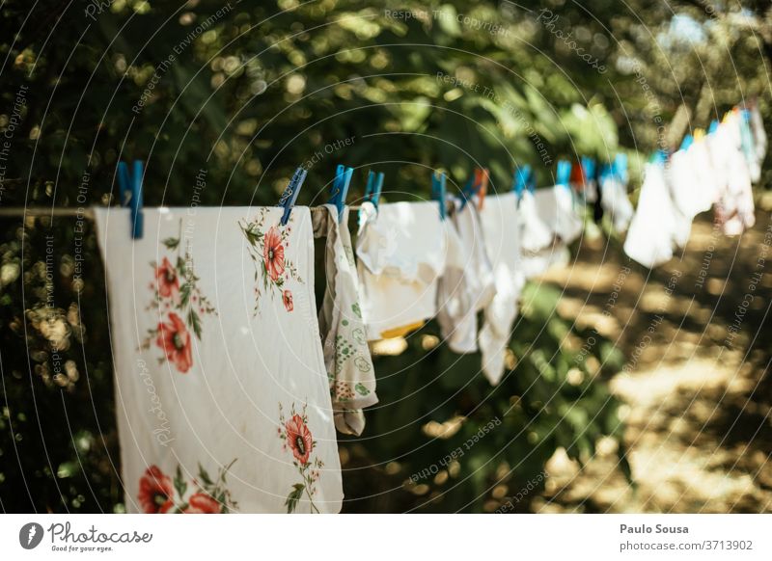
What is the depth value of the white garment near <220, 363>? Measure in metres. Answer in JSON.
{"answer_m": 1.26}
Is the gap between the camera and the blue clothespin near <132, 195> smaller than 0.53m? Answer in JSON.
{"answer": false}
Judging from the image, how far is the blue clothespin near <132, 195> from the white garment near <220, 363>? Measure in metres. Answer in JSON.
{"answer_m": 0.22}
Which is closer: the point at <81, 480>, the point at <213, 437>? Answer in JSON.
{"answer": "point at <213, 437>"}
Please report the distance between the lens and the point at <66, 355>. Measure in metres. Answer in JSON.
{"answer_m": 1.59}
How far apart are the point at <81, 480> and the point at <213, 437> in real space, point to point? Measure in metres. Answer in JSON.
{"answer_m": 0.40}
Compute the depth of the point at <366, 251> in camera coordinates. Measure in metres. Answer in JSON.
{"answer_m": 1.51}
